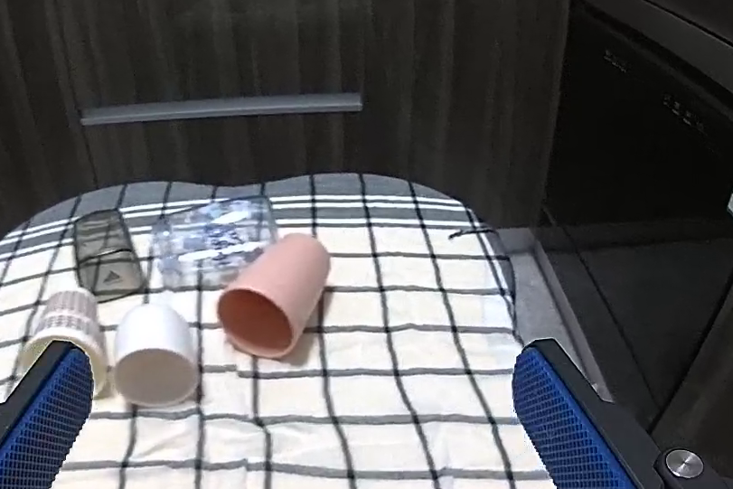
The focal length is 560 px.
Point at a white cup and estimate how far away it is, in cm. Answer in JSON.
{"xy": [155, 371], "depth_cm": 40.5}
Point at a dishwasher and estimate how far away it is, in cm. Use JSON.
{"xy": [671, 123], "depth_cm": 62.6}
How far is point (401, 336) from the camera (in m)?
0.477
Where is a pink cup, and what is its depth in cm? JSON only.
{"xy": [280, 303], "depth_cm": 43.5}
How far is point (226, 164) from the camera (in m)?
1.176
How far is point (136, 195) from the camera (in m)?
0.715
